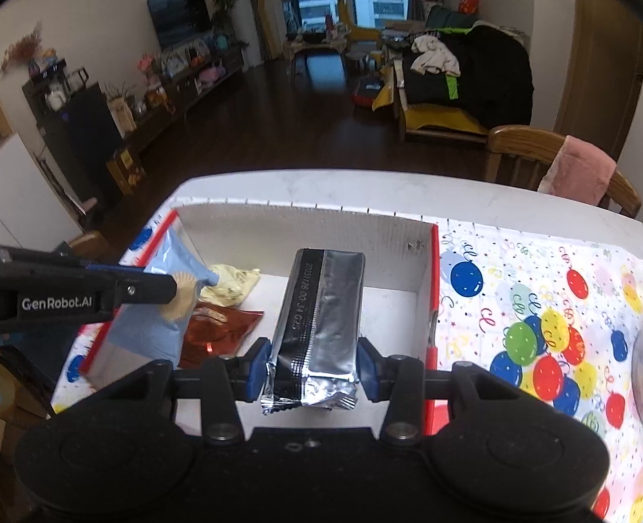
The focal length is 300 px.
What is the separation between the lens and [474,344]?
0.28 meters

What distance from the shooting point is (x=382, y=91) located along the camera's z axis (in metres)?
1.70

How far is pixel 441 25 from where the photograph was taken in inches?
91.39

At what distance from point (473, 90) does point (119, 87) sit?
282.7 centimetres

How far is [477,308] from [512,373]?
0.281ft

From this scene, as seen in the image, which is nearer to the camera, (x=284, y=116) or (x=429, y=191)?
(x=429, y=191)

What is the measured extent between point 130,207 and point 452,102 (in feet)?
7.16

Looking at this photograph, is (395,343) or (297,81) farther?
(297,81)

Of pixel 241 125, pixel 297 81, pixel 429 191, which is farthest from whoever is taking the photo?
pixel 297 81

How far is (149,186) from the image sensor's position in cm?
193.5

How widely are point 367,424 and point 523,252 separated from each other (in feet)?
0.99

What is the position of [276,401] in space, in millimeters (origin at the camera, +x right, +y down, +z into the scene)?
(-20, 61, 122)

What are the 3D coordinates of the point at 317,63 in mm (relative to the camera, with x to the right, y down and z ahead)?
(-40, -2606, 3379)

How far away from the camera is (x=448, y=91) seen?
140.5 centimetres

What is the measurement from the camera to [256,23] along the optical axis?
3370mm

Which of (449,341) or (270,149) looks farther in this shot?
(270,149)

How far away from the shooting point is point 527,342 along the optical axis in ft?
0.90

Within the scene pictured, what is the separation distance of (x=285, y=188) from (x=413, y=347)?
321mm

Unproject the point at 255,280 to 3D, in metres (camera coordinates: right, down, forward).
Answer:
(-0.080, 0.022, 0.362)

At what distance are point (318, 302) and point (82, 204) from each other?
7.907 ft

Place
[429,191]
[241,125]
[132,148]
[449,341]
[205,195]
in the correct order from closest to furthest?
[449,341]
[429,191]
[205,195]
[132,148]
[241,125]

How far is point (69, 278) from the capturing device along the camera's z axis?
0.08m

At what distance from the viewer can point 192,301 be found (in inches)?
7.53
